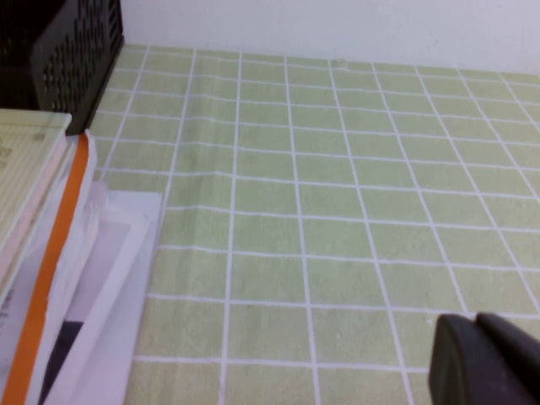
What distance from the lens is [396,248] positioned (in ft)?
1.167

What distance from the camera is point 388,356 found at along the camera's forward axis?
28.9 centimetres

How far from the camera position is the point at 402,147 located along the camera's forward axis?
452mm

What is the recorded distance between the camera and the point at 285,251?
34.4 centimetres

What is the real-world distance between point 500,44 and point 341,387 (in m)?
0.457

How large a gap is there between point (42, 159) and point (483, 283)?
11.02 inches

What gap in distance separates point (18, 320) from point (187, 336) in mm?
92

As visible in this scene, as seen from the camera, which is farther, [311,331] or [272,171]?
[272,171]

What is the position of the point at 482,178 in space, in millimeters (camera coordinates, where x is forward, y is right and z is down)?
(426, 181, -25)

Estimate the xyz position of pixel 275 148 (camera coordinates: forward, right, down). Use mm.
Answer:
(434, 10, -51)

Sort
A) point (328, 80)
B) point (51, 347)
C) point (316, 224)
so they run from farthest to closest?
point (328, 80), point (316, 224), point (51, 347)

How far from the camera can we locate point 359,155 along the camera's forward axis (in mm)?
438

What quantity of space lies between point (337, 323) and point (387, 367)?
37mm

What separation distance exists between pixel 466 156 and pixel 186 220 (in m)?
0.254

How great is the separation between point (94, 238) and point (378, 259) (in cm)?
18.3

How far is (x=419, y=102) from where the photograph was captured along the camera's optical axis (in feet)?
1.685

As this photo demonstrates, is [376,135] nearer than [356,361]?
No

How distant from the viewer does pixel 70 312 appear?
10.22 inches

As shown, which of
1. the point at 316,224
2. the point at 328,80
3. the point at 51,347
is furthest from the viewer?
the point at 328,80

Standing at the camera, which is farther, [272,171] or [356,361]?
[272,171]

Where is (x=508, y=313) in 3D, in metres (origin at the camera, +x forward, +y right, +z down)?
(0.321, 0.153, 0.066)

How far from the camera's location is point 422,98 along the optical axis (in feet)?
1.706

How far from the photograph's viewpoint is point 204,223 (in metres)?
0.356
